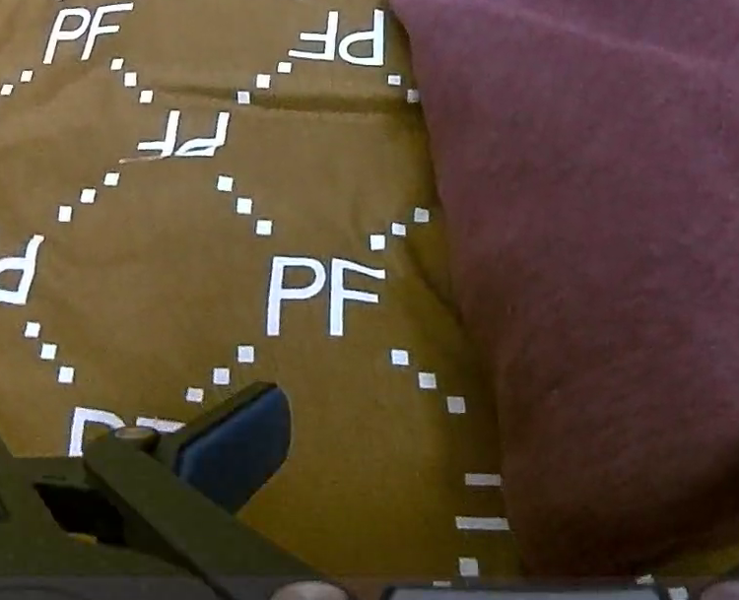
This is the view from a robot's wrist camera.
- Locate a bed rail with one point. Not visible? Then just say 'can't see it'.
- can't see it
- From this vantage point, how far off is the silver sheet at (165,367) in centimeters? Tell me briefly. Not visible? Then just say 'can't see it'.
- can't see it
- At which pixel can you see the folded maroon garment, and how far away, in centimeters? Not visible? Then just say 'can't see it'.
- (714,140), 15.6cm
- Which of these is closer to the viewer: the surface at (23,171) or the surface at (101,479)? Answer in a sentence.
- In this photo, of the surface at (23,171) and the surface at (101,479), the one closer to the camera is the surface at (101,479).
